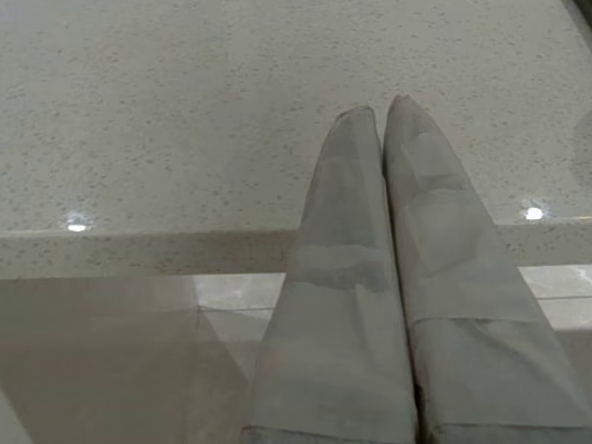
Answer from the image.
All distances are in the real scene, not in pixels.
- est. distance the spot at [237, 312] to the spot at [90, 315]: 77.4 centimeters.
- nearer the camera, the spot at [58, 151] or the spot at [90, 315]: The spot at [58, 151].
- the spot at [225, 177] distance to camera: 45.7 centimeters.
- the spot at [283, 124] to the spot at [58, 151] straight line: 15.0 centimeters.
